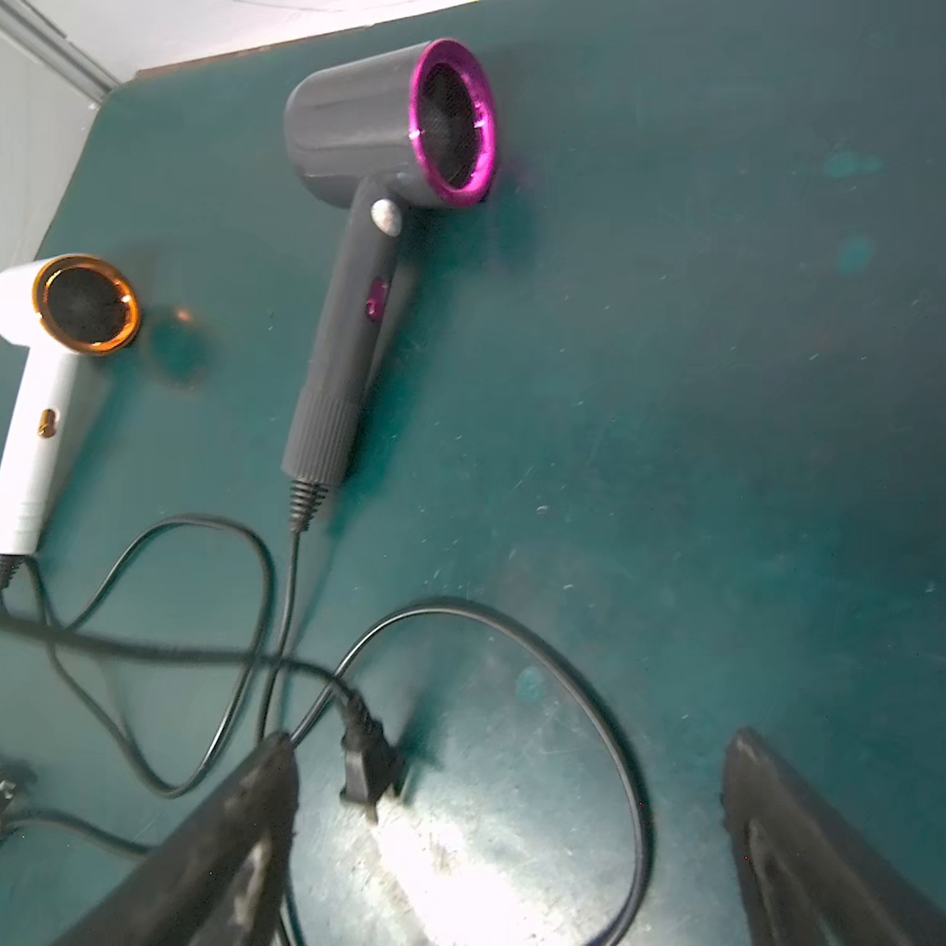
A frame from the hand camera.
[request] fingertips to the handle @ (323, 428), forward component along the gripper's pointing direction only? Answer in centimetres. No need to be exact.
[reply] 21cm
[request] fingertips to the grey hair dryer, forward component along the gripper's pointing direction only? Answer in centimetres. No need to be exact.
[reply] 28cm
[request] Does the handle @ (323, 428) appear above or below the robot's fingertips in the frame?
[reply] Above
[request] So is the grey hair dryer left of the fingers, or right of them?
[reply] Left
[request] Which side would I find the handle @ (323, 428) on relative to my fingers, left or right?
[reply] Left
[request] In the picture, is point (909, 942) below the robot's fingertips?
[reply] Yes
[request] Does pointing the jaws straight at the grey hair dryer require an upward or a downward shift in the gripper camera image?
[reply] Up
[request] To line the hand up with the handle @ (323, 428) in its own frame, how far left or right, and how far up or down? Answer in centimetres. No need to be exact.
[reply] Left 10cm and down 3cm
